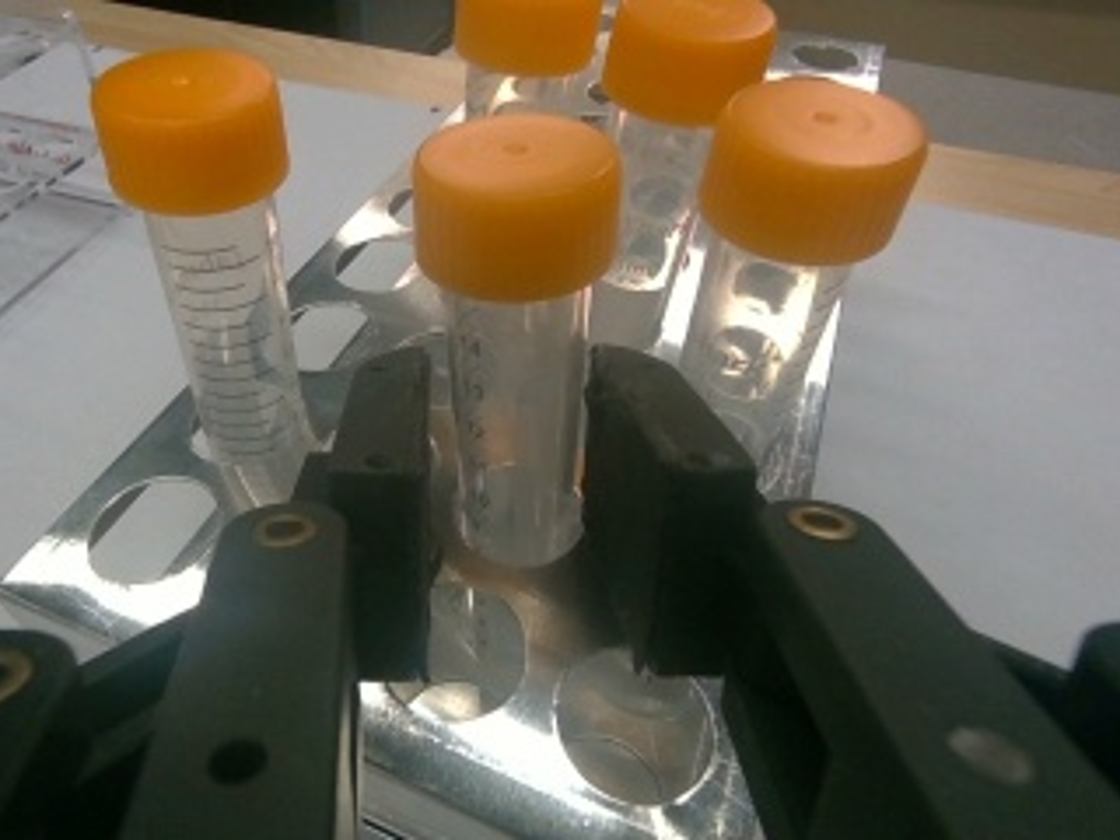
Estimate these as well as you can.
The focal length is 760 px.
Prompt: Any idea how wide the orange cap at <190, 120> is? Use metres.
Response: 0.020 m.

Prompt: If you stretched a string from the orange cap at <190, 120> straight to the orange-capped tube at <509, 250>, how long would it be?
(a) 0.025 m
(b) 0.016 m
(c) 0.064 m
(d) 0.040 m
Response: (d)

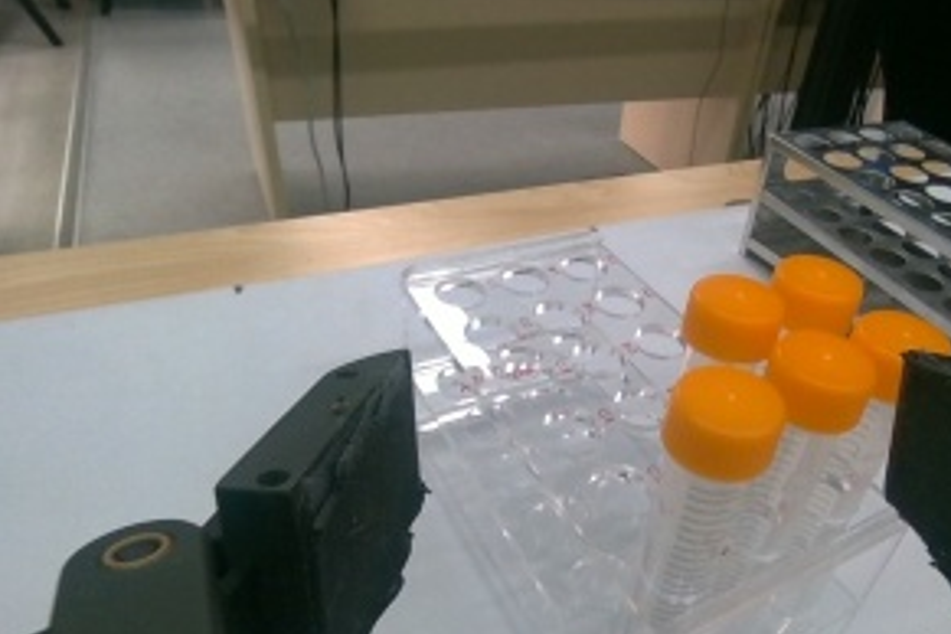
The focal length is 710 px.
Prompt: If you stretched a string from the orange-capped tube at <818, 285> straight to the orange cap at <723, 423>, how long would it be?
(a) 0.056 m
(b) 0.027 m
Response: (a)

